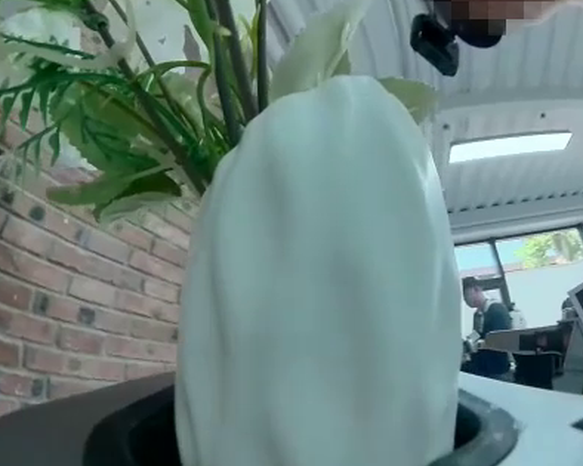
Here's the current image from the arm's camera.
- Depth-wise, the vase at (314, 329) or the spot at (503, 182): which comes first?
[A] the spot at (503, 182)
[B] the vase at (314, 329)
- B
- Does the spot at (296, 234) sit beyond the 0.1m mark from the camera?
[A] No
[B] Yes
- A
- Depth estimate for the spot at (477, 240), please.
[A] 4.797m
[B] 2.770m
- B
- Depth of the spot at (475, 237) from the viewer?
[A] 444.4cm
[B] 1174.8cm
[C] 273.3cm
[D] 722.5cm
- C
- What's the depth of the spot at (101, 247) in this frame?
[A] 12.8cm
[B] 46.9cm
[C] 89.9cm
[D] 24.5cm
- B
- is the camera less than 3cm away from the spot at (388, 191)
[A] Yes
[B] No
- B
